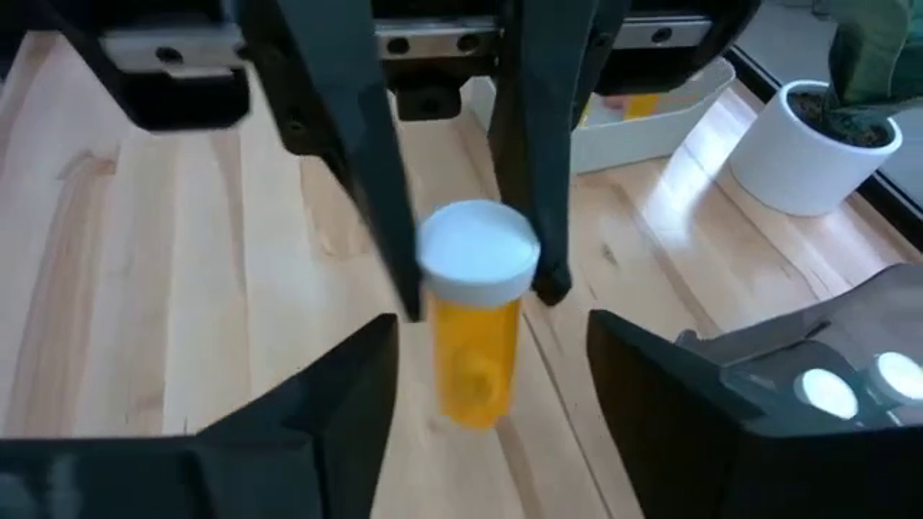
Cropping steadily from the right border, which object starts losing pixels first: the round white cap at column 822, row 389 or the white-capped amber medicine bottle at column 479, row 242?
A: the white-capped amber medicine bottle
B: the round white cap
B
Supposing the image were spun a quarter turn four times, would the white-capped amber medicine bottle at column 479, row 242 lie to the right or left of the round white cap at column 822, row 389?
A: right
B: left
B
